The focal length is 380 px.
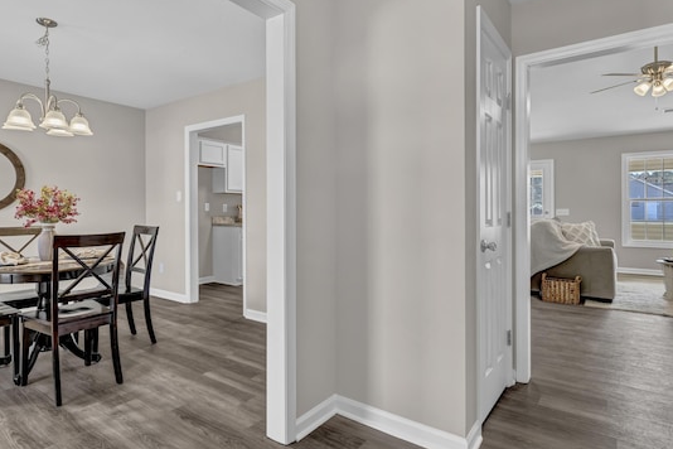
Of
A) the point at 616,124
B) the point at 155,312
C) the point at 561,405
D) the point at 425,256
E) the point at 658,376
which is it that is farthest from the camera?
the point at 616,124

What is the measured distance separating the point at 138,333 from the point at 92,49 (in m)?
2.60

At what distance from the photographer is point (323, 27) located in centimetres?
213

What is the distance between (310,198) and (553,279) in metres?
4.31

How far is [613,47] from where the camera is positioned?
238cm

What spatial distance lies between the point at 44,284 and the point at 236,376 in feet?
5.94

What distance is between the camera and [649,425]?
7.02ft

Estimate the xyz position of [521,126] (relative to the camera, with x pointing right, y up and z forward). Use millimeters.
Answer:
(1231, 657, 2607)

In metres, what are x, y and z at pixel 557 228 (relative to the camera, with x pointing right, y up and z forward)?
(3.00, -0.05, 5.36)

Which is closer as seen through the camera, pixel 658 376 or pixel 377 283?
pixel 377 283

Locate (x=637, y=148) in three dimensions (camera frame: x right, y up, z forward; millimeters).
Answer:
(5594, 1433, 7376)

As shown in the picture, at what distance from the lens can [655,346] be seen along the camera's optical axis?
3397 millimetres

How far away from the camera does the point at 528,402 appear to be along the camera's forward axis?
238 centimetres

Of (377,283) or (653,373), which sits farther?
(653,373)

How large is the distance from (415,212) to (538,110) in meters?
4.92

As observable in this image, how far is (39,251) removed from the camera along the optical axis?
2870 mm

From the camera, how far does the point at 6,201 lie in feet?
13.3

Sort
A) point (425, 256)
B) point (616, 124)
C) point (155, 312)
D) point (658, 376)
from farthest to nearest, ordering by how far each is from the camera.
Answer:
point (616, 124) > point (155, 312) > point (658, 376) > point (425, 256)

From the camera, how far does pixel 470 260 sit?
6.12ft

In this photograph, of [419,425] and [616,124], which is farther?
[616,124]

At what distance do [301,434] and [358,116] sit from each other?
5.56 ft

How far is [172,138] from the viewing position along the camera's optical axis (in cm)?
500

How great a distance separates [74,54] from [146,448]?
3.36m
